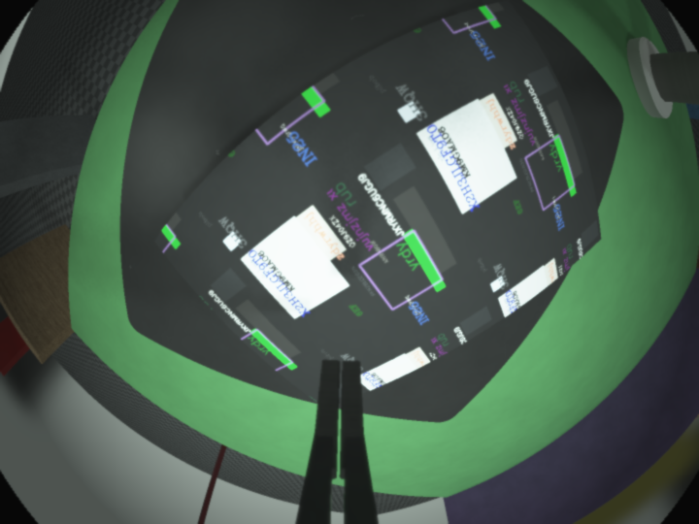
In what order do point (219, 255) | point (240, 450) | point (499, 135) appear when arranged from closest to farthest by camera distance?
point (499, 135), point (219, 255), point (240, 450)

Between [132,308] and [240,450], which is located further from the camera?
[240,450]

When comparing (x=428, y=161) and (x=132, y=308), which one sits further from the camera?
(x=132, y=308)

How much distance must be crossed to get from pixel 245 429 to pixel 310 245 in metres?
0.271

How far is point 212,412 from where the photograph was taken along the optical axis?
232mm

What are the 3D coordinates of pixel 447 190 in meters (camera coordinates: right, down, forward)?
(0.043, -0.032, 0.103)

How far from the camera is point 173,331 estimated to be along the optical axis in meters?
0.181

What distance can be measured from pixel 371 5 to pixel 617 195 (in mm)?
250

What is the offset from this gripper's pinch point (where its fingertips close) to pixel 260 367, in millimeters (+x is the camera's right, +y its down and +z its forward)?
(-72, 49, 103)

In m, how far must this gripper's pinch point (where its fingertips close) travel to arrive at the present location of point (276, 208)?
0.072

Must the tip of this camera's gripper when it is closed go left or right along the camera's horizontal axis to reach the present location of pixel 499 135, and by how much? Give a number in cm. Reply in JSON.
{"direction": "right", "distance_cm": 7.2}

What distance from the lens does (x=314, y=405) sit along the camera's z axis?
0.704 ft

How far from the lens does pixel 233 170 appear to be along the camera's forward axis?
0.324 ft

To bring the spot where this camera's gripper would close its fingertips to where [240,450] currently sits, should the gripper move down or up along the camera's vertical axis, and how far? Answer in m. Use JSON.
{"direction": "down", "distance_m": 0.237}

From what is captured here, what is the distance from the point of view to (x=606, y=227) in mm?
143

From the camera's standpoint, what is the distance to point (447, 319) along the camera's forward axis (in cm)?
13.1

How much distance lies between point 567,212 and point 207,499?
1.937 meters

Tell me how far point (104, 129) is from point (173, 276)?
13.6cm

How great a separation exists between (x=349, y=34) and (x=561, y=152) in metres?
0.132

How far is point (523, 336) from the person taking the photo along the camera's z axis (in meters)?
0.184

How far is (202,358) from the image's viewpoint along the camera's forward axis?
19.2 cm

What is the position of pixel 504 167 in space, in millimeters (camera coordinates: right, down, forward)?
(73, -44, 98)

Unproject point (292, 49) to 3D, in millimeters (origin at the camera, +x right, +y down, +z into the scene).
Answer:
(-32, -118, 103)

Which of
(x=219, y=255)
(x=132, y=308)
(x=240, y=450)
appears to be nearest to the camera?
(x=219, y=255)

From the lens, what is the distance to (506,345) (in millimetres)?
188

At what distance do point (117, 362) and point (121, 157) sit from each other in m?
0.260
